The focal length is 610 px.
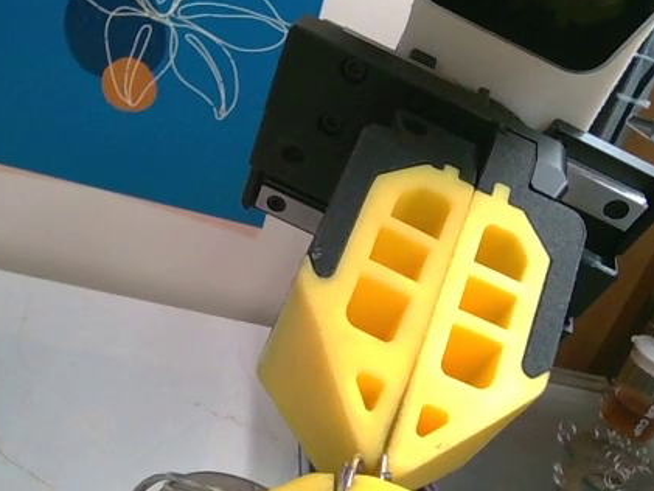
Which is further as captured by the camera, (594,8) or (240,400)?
(240,400)

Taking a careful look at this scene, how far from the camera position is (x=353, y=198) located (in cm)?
11.8

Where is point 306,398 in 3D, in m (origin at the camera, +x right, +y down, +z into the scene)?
(-0.004, 0.028, 0.109)

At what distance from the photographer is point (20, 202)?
75.6cm

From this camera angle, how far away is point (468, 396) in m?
0.105

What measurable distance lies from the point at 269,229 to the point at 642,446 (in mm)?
575

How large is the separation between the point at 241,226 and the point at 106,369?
0.243 meters

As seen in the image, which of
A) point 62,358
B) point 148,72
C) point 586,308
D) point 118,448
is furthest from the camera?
point 148,72

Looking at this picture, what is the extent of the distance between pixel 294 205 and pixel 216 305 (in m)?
0.678

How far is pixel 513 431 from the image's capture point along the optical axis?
0.759 m

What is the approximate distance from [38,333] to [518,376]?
0.670 meters

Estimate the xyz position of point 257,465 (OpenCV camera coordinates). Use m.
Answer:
(-0.068, 0.215, 0.587)

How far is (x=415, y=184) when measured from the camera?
123 mm

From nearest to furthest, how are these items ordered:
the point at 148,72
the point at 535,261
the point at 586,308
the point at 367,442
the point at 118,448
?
1. the point at 367,442
2. the point at 535,261
3. the point at 586,308
4. the point at 118,448
5. the point at 148,72

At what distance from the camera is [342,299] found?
0.108 m

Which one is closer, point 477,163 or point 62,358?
point 477,163

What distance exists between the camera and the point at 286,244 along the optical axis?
799mm

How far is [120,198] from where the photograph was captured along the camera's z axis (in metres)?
0.761

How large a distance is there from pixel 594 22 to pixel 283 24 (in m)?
0.615

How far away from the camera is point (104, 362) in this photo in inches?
26.01

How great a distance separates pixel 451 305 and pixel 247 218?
2.238ft

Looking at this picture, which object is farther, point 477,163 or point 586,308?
point 586,308

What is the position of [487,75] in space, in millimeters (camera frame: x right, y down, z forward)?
(39, -41, 151)
